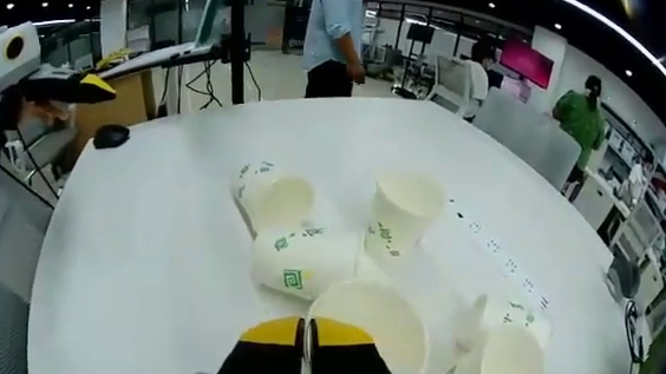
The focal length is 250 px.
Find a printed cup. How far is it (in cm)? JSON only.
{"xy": [299, 262], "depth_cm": 18.1}
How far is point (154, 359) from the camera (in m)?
0.145
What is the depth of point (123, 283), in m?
0.191
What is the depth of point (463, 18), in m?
3.632
